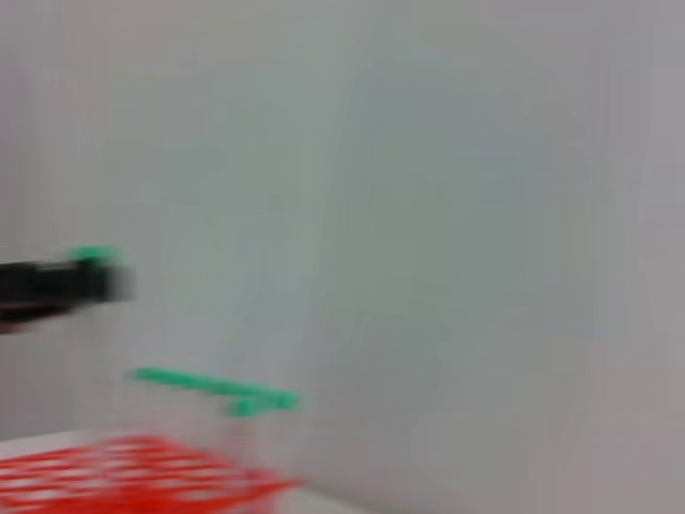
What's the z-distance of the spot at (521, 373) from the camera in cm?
49.6
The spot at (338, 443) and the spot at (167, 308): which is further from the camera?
spot at (167, 308)
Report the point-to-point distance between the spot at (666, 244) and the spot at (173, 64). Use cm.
56.0
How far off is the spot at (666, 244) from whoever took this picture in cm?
43.3
